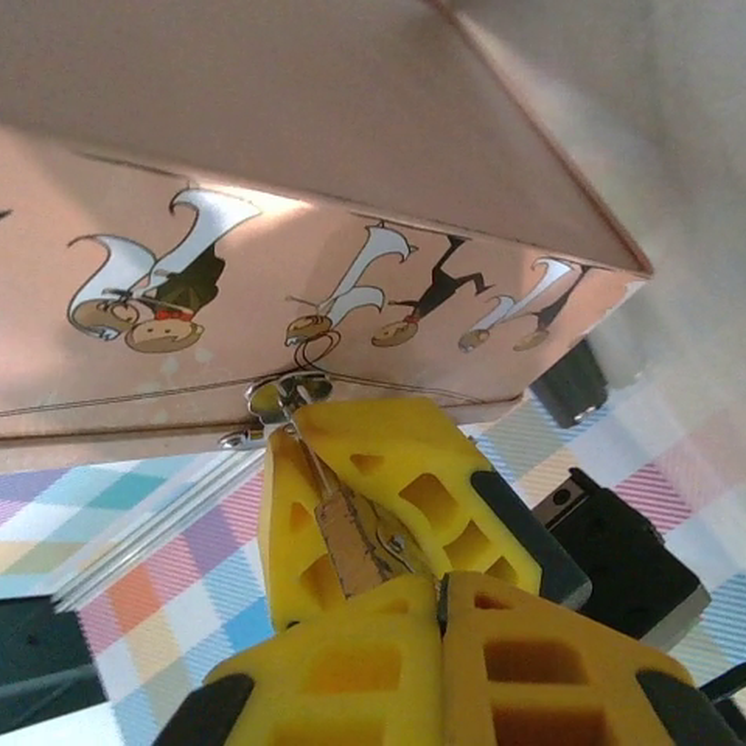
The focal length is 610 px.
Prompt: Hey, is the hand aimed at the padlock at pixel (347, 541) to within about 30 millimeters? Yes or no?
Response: yes

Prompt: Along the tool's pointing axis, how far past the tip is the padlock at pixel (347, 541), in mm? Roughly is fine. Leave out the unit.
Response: 14

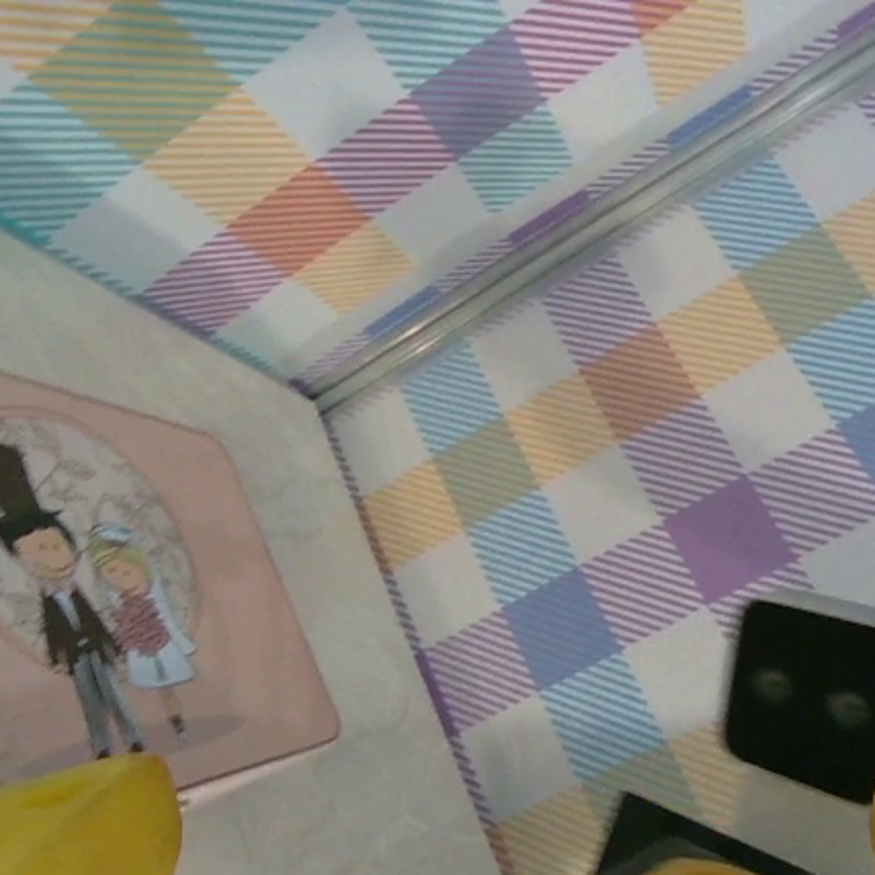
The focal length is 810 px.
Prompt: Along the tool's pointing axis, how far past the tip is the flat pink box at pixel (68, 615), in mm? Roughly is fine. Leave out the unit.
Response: 164

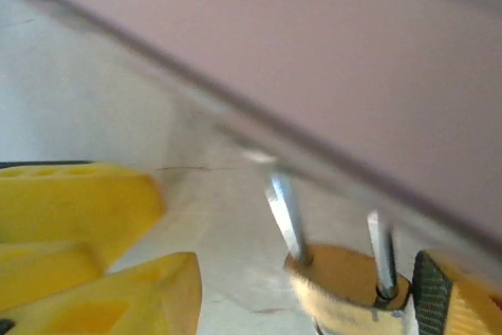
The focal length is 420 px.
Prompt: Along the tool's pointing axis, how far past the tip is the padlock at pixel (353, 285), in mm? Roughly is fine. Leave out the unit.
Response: 7

